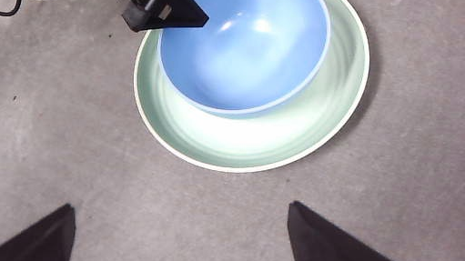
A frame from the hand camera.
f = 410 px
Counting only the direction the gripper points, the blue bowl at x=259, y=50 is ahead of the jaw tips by 10.7 inches.
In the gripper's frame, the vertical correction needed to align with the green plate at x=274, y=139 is 2.7 inches down.
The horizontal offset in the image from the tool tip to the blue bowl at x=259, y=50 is 2.9 inches to the right.
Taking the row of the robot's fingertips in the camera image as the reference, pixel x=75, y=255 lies below it.
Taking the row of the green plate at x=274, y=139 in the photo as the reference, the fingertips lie below it.
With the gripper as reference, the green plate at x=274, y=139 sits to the right.
